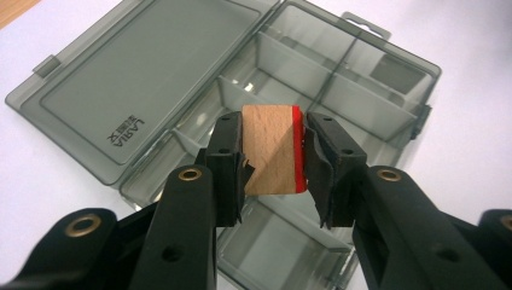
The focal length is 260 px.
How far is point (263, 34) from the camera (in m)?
0.191
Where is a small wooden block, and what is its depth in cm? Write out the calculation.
Location: (269, 148)
Opposite edges: (272, 105), (275, 193)
Size in the image = √((275 - 272)² + (193 - 105)²) = 88 px
Physical size ≈ 3.1 cm
Depth = focal length · physical size / size in the image = 260 · 3.1 / 88 = 9.2 cm
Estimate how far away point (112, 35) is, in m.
0.238
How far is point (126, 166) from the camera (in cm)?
17.8
